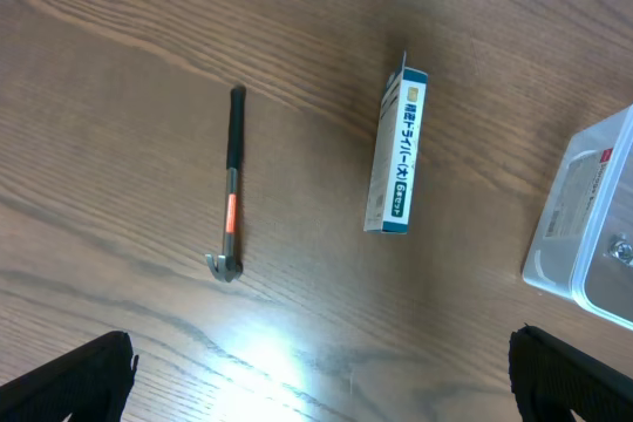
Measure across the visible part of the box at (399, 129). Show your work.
Actual size: about 13.3 cm
Opposite edges: (385, 232), (408, 69)
Size in the image = sqrt((408 - 385)^2 + (232 - 69)^2) = 165 px
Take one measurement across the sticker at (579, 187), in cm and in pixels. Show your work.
Actual size: about 7.9 cm
Opposite edges: (563, 235), (592, 153)
Size in the image = sqrt((592 - 563)^2 + (235 - 153)^2) = 87 px
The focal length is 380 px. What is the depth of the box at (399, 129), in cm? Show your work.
Depth = focal length * actual size / size in the image = 380 * 13.3 / 165 = 30.6 cm
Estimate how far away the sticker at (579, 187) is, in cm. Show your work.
Depth = focal length * actual size / size in the image = 380 * 7.9 / 87 = 34.5 cm
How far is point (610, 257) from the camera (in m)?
0.379
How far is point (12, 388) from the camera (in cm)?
6.5
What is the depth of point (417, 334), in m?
0.368
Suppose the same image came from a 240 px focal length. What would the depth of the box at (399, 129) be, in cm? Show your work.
Depth = focal length * actual size / size in the image = 240 * 13.3 / 165 = 19.3 cm
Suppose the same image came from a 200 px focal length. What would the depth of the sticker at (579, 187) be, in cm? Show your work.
Depth = focal length * actual size / size in the image = 200 * 7.9 / 87 = 18.2 cm
